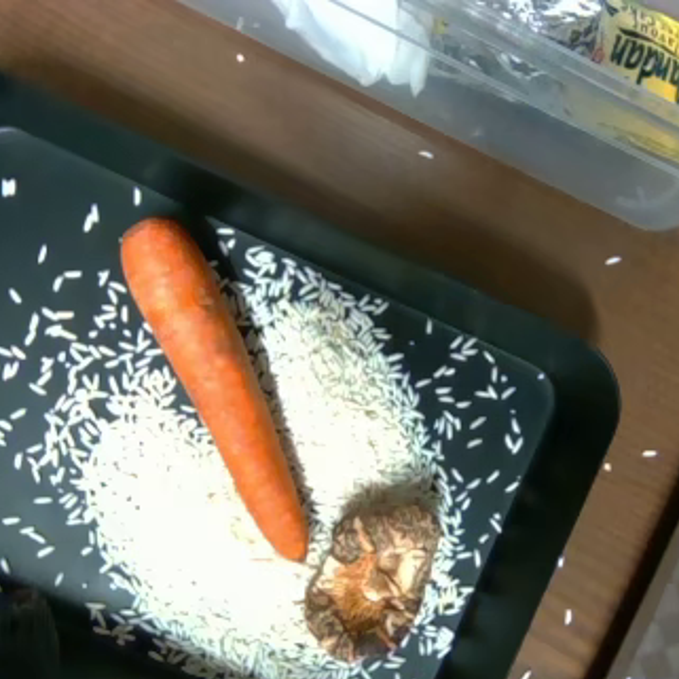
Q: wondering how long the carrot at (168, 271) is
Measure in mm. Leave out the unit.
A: 133
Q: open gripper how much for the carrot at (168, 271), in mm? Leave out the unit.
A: 23
